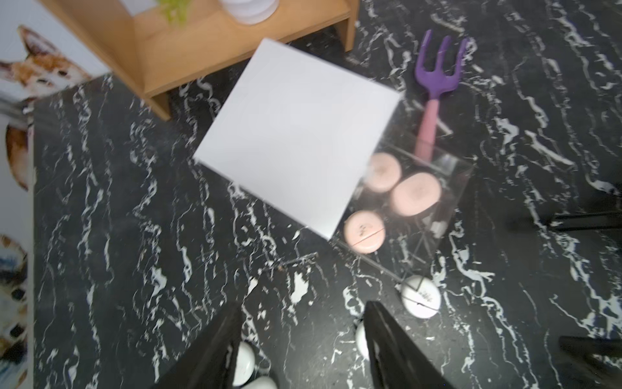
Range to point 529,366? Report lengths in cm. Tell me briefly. In camera coordinates, point 529,366 has a depth of 28 centimeters.
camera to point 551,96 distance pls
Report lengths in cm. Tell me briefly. Point 551,96 lies at roughly 34 centimeters from the camera.
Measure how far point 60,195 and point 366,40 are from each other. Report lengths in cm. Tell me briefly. The Euclidean distance from point 60,195 to point 366,40 measures 64 centimeters.
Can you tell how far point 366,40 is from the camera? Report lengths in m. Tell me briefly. The distance between the lens and point 366,40 is 0.40 meters.
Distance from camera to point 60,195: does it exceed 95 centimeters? no
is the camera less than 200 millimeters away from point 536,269 no
